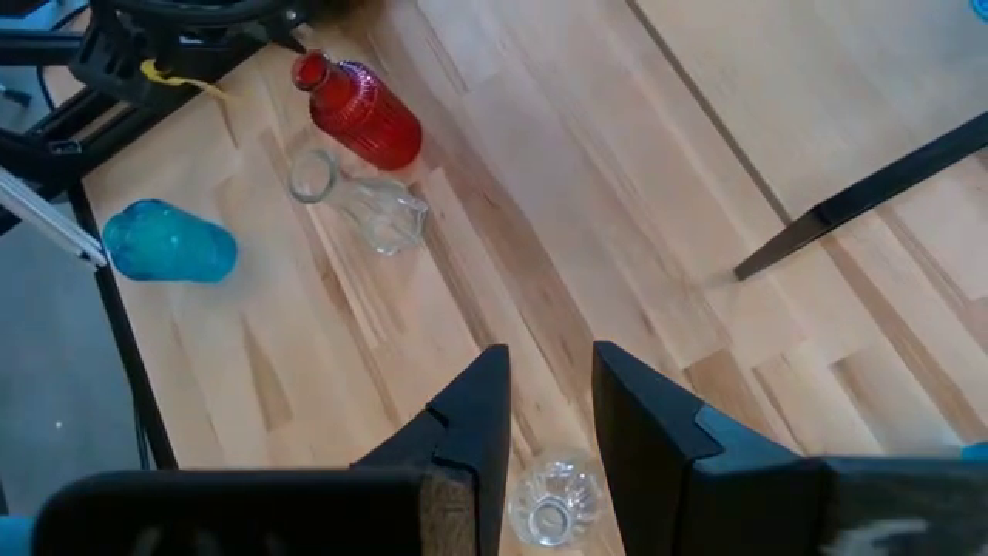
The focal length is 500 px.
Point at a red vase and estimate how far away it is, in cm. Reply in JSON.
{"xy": [358, 110], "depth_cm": 37.1}
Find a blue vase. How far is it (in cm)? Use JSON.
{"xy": [165, 246], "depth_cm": 41.7}
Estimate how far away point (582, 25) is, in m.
0.434
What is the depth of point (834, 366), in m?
0.356
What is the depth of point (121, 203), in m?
0.532
